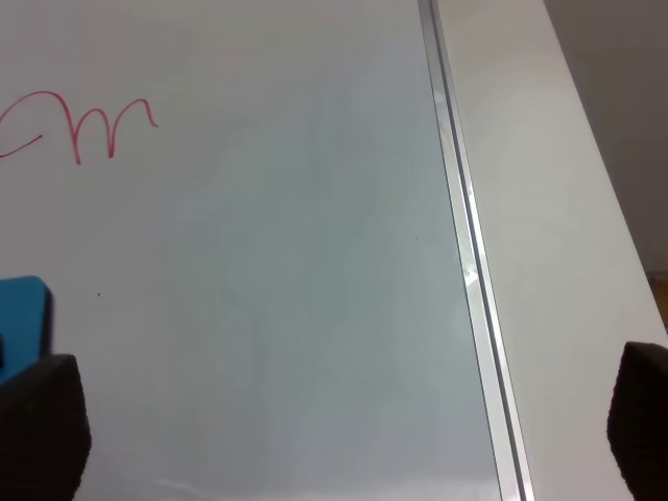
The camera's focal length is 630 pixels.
Relative to the camera, the spot at column 166, row 422 sits at a depth of 0.386 m.
Measured from the camera, the spot at column 503, row 338 is 0.431 m away.
From where the picture was taken, the spot at column 236, row 363 is about 0.409 m away.
